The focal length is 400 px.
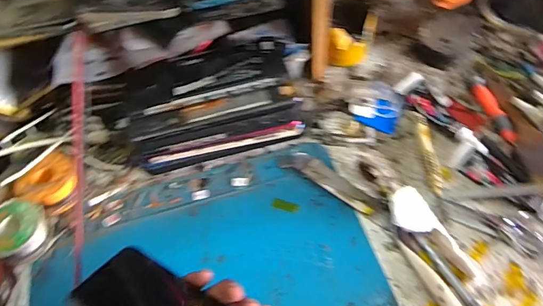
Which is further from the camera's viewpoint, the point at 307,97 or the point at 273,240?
the point at 307,97

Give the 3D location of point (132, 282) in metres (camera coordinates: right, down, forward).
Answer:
(-0.146, 0.136, 0.426)

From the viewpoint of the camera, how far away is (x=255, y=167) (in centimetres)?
41.3

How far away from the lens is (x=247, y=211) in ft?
1.265

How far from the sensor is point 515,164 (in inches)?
15.05

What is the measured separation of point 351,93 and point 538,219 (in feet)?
0.701

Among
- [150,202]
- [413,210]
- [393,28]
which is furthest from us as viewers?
[393,28]

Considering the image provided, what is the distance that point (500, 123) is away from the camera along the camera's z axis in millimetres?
413

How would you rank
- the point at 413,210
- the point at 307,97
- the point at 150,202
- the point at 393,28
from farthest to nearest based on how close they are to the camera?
the point at 393,28 > the point at 307,97 > the point at 150,202 > the point at 413,210

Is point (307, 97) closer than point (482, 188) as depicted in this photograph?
No

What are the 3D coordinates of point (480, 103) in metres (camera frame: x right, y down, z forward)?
(0.226, -0.053, 0.433)

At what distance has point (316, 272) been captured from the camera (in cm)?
34.9

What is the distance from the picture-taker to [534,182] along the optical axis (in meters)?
0.371

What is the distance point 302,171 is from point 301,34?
0.148 m

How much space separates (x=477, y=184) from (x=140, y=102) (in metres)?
0.325

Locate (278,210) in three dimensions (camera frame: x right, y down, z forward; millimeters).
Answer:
(7, 55, 384)

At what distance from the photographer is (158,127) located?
35.9 cm

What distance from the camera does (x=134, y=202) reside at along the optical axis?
40.1 cm

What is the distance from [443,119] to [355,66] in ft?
0.382

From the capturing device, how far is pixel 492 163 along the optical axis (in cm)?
38.8

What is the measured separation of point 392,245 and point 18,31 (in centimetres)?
36.2

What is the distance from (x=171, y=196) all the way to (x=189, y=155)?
47mm

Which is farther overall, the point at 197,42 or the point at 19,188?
the point at 197,42
